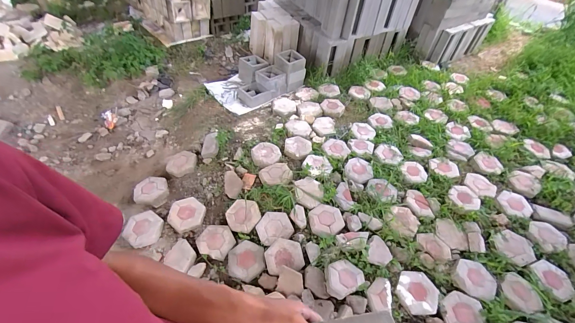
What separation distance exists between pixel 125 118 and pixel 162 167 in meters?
0.64

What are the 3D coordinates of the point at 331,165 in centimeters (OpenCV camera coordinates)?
(31.3, 2.5, 190.6)

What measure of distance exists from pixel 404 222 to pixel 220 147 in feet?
4.29

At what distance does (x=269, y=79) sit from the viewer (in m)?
2.31

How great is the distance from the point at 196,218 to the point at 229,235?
221 mm

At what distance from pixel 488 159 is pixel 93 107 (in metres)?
3.13

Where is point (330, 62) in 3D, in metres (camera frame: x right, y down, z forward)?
(0.408, -0.930, 2.539)

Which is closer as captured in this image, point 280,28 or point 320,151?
point 320,151

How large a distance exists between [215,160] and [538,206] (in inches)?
86.15

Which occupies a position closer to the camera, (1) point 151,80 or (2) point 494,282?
(2) point 494,282

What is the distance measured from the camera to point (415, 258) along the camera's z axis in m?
1.50

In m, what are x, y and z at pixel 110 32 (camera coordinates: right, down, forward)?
(-1.467, -1.069, 2.242)

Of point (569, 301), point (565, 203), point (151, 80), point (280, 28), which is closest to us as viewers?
point (569, 301)

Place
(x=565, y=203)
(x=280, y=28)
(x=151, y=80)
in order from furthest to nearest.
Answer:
(x=280, y=28) → (x=151, y=80) → (x=565, y=203)

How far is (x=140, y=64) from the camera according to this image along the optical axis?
225.0cm

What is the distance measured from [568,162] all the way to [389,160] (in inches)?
55.32

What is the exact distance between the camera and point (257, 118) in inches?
88.09

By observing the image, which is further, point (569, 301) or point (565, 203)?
point (565, 203)

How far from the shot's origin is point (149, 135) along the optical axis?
2106 millimetres

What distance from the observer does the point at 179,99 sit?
7.446 feet

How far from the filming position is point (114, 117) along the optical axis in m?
2.11

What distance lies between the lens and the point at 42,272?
178 millimetres

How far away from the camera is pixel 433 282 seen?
1441mm
